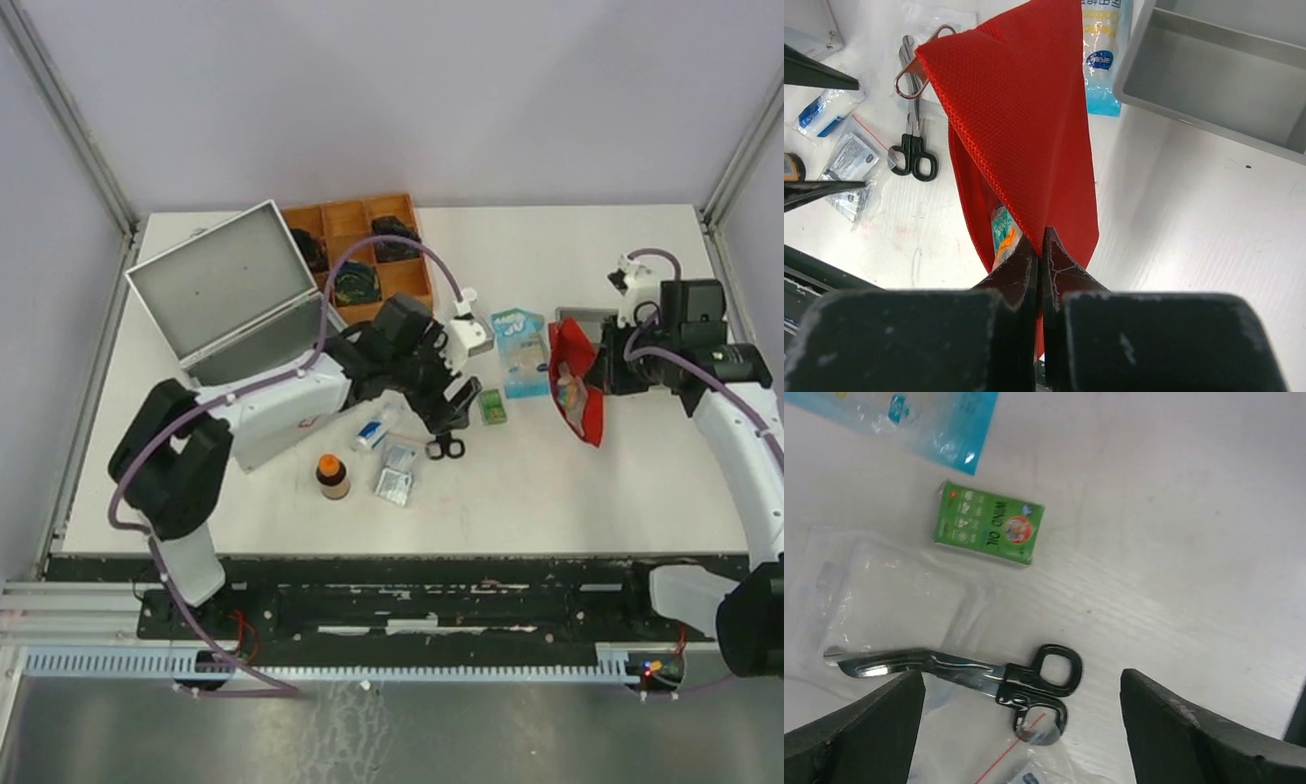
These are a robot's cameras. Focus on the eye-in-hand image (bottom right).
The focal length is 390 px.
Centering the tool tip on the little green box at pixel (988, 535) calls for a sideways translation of 1.7 centimeters to the left.
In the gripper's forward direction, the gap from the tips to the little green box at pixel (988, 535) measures 9.5 centimeters.
